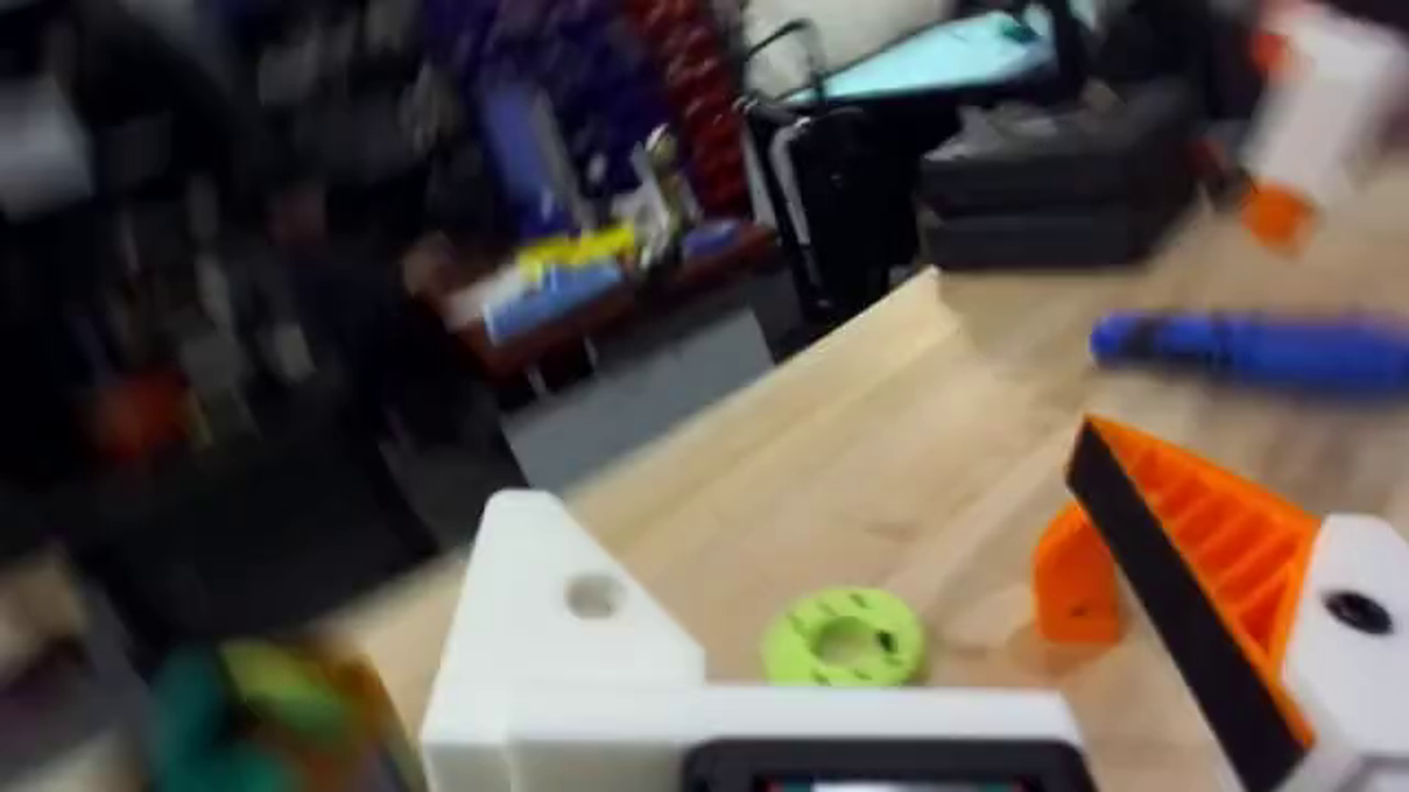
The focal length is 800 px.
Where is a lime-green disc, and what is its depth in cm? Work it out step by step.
Position in the image: (844, 641)
Edge pixels: (767, 636), (923, 636)
Size in the image = 923 - 767 = 156 px
Actual size ≈ 8.9 cm
Distance = focal length * actual size / size in the image = 800 * 8.9 / 156 = 45.6 cm
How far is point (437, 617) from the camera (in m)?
0.626
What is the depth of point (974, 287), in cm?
87.0
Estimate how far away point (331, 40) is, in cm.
241.6
